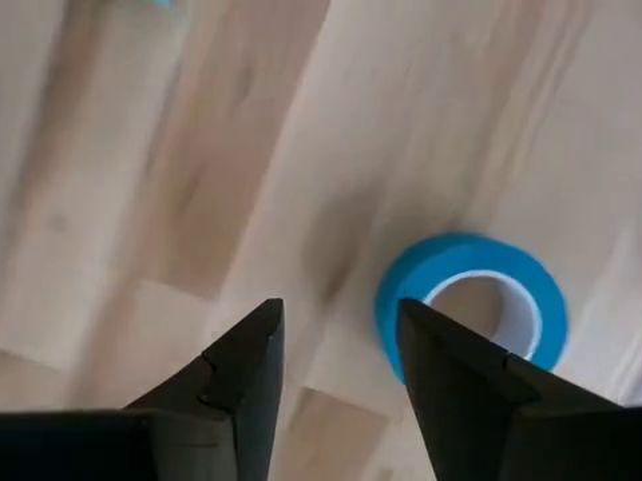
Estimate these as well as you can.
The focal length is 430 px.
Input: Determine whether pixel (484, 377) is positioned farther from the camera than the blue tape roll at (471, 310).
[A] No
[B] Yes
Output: [A] No
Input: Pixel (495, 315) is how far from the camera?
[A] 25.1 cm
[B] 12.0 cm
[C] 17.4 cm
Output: [C] 17.4 cm
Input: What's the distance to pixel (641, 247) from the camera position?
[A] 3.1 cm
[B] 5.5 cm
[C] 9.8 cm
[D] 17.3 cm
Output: [D] 17.3 cm
